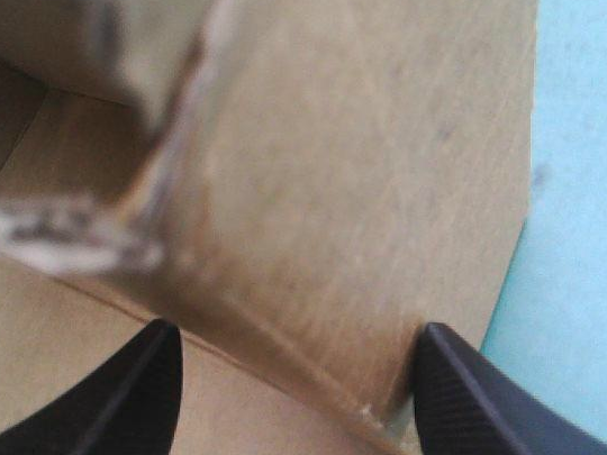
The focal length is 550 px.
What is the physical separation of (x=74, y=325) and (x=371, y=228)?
22.2cm

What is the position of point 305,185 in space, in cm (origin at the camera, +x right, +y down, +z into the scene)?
(0.0, -0.6, 7.4)

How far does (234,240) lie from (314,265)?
0.018 m

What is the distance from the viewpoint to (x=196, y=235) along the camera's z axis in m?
0.062

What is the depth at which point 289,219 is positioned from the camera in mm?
73

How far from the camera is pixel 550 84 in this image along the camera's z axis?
0.754 ft

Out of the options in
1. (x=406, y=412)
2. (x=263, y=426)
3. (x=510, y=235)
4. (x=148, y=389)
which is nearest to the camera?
(x=148, y=389)

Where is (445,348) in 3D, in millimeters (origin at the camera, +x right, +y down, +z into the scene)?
(26, 23, 105)

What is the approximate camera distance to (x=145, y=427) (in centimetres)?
9.6

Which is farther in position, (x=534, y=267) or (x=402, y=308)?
(x=534, y=267)

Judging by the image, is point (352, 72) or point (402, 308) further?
point (402, 308)

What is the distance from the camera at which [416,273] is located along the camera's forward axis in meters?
0.114

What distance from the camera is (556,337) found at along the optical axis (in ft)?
0.664

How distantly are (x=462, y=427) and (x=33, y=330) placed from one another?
245mm

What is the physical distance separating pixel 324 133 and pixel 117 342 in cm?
21.6

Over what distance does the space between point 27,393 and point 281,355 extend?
0.226 metres

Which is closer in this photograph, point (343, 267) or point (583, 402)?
point (343, 267)

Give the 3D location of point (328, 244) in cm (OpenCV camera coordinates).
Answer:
(0.4, 0.2, 8.2)

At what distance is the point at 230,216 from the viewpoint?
0.065 meters

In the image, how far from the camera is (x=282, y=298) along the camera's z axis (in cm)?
7.7

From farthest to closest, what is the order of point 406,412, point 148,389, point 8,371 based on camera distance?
point 8,371 > point 406,412 > point 148,389

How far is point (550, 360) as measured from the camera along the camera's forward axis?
20.1 cm
